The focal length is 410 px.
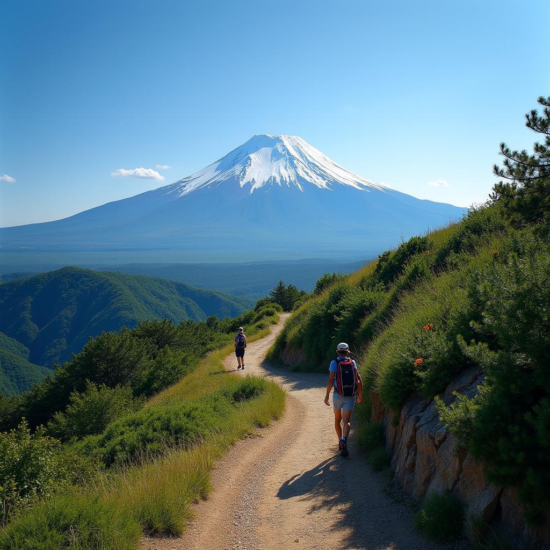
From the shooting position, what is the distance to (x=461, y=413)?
3.75 meters

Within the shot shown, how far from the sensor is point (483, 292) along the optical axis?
452 centimetres

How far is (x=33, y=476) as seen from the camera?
6172 millimetres

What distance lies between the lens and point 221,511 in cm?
501

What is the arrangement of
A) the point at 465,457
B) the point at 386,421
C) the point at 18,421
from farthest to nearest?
the point at 18,421 > the point at 386,421 > the point at 465,457

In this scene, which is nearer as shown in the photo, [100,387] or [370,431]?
[370,431]

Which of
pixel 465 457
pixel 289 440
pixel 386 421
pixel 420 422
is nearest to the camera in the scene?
pixel 465 457

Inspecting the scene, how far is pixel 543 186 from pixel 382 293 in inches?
267

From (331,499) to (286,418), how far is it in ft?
13.1

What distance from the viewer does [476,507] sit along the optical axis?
3543 millimetres

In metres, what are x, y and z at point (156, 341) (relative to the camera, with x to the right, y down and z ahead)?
(-8.04, 4.52, 27.84)

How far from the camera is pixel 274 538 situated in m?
4.41

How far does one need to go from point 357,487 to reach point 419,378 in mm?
1607

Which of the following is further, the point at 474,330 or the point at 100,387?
the point at 100,387

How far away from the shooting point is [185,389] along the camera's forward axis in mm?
15016

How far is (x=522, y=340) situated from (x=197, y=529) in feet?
12.7

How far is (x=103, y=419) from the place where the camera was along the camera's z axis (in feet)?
46.8

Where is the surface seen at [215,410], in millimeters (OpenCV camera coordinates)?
(-1323, 3024, 9188)

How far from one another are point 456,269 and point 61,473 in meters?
8.97

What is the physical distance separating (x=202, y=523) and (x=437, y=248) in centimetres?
1152

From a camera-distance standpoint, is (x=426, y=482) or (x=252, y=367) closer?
(x=426, y=482)

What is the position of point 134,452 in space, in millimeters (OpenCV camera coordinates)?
(-2660, 3349, 7773)

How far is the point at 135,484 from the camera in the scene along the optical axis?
5008 mm
